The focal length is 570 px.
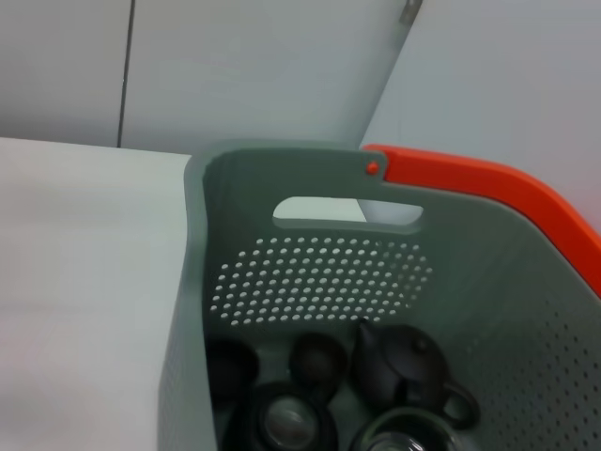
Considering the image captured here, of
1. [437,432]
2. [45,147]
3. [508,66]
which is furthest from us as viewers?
[45,147]

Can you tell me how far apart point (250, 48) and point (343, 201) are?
0.628 ft

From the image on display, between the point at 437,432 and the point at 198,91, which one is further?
the point at 198,91

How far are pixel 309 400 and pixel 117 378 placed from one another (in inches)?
5.33

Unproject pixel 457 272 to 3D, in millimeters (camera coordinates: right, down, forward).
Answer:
(115, 33, 434)

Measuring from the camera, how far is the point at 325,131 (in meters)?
0.66

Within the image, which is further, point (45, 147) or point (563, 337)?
point (45, 147)

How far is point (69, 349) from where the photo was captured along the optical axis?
408 mm

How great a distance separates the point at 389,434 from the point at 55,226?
0.32 m

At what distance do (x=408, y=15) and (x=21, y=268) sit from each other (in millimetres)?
426

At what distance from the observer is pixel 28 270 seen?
1.465 ft

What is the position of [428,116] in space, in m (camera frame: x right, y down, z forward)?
(0.120, -0.111, 0.560)

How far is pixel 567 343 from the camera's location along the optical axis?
37.4 centimetres

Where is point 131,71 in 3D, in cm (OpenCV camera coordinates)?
(-16.7, -15.1, 55.1)

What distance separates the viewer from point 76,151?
22.20 inches

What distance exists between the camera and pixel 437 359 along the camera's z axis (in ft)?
1.42

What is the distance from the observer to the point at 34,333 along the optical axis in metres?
0.41

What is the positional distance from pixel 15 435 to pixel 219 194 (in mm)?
201

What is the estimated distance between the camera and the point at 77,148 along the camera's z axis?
568 millimetres

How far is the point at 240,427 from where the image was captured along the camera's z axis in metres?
0.37

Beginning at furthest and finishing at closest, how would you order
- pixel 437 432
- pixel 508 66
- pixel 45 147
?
pixel 45 147
pixel 508 66
pixel 437 432

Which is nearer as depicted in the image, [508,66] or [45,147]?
[508,66]

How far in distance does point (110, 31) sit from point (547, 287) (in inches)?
16.71
